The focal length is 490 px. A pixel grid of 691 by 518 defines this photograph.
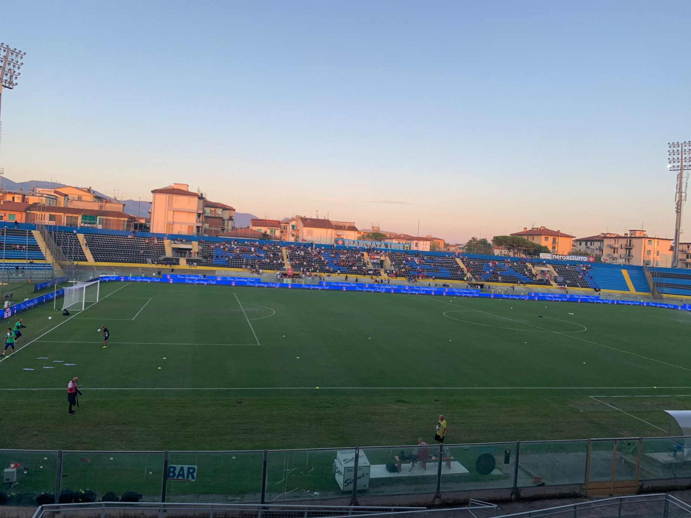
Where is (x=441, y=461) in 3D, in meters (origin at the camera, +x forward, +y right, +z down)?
(10.63, 2.10, 4.41)

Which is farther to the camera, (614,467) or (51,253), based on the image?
(51,253)

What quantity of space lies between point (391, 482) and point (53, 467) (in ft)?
22.6

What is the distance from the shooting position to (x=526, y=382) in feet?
73.6

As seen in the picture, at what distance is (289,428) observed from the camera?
1518 cm

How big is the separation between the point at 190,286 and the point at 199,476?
47011mm

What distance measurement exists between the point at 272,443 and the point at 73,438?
5436 millimetres

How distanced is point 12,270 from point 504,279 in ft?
209

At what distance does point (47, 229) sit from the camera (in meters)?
61.2

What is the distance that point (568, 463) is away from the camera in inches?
452

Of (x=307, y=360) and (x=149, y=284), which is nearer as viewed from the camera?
(x=307, y=360)

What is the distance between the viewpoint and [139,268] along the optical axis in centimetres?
6125

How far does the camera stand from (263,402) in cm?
1762

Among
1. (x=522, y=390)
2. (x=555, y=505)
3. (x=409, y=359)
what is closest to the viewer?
(x=555, y=505)

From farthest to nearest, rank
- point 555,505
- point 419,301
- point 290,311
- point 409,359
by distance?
1. point 419,301
2. point 290,311
3. point 409,359
4. point 555,505

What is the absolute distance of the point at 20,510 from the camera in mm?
9469

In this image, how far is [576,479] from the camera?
11.6 m

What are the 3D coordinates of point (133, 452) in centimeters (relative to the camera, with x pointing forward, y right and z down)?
(946, -411, 376)

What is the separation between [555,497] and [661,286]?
7644 centimetres

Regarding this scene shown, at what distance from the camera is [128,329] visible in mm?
29188

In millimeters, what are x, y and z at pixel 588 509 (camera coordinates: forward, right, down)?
(9336, 4648, 4799)

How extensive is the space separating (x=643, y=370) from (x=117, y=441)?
25524 mm
